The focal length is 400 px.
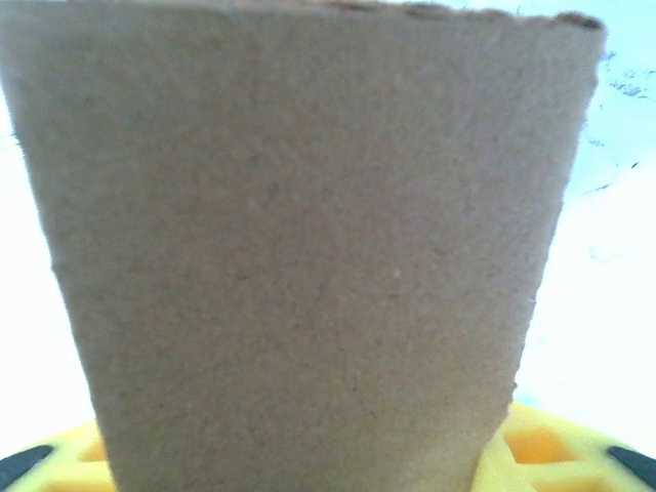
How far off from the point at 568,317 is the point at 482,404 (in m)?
0.227

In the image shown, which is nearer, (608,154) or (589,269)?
(608,154)

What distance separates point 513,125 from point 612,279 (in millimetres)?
210

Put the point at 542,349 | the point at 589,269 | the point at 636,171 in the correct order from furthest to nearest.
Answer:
the point at 542,349, the point at 589,269, the point at 636,171

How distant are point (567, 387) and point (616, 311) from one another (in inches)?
3.41

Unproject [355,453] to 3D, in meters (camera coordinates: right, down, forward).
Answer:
(0.004, 0.031, 0.061)

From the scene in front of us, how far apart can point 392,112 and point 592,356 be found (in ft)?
0.868

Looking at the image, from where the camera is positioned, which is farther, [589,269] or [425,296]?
[589,269]

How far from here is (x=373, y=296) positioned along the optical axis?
0.172 feet

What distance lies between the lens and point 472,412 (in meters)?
0.063

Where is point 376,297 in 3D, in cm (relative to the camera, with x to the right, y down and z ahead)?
(0.6, 0.6, 5.2)

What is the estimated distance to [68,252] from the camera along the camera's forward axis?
0.141 ft

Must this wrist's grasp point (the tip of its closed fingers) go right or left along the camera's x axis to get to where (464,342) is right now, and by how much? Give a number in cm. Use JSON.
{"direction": "right", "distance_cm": 1.9}

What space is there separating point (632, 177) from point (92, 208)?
219mm

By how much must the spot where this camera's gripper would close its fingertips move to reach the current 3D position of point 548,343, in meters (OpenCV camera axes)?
(0.153, 0.030, 0.185)

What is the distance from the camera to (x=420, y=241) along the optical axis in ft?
0.168

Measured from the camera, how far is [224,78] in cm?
4.1

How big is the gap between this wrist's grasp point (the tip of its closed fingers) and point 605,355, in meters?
0.217

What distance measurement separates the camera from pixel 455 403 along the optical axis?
0.203 feet

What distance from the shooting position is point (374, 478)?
0.210ft

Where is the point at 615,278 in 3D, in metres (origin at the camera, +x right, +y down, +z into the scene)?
(0.152, 0.015, 0.211)

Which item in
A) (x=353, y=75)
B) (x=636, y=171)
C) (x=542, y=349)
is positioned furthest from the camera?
(x=542, y=349)

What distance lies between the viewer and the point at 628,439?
241 mm

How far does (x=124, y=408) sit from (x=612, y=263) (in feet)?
0.775

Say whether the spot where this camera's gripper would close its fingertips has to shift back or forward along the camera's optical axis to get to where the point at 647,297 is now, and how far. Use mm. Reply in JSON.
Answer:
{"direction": "forward", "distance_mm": 104}

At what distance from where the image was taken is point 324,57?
0.042 m

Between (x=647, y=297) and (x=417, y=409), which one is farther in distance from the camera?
(x=647, y=297)
